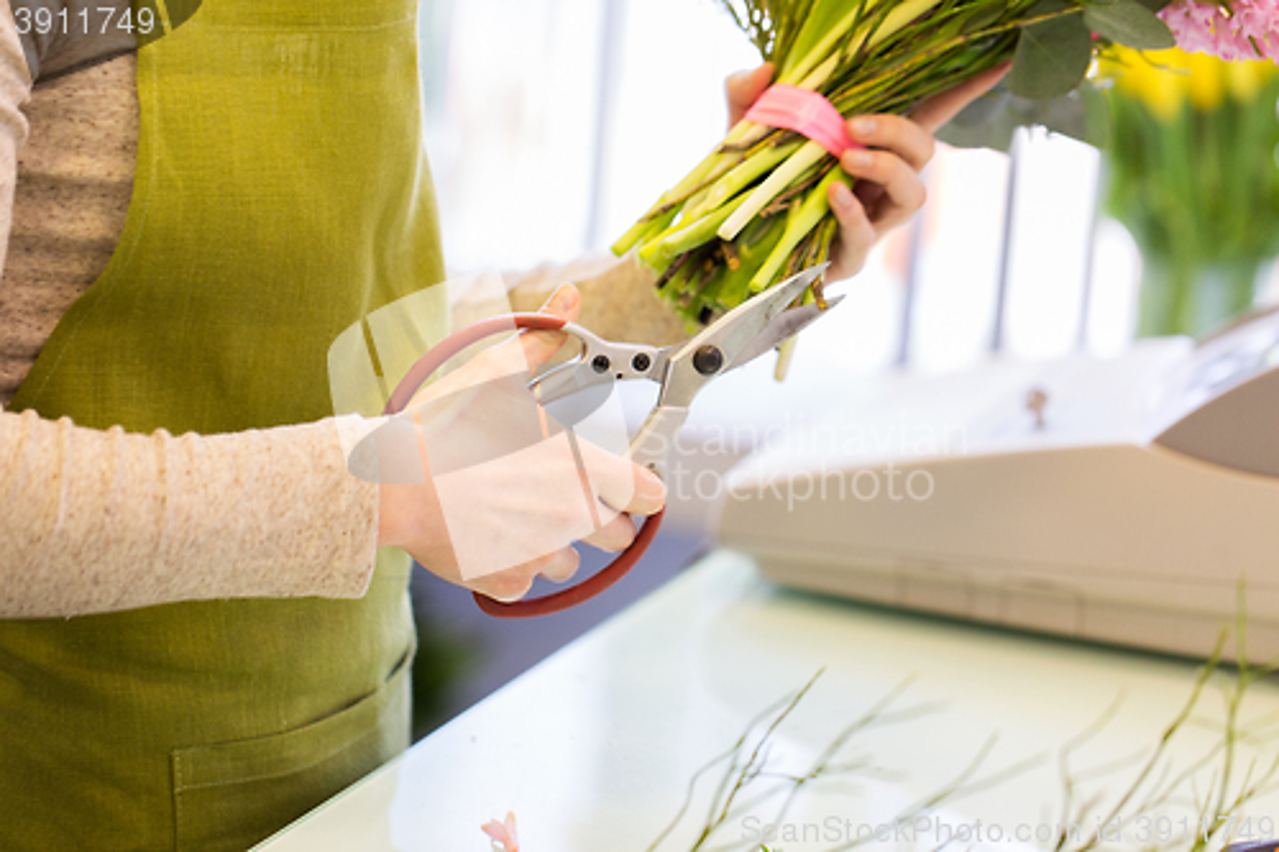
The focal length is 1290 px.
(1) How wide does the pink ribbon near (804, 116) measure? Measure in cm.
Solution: 1.8
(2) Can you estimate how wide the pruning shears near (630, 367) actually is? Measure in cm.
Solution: 9.1
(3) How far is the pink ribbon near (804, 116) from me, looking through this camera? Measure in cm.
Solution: 55.4
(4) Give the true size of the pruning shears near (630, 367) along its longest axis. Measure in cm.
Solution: 18.7
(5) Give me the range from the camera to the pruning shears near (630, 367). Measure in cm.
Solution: 49.6
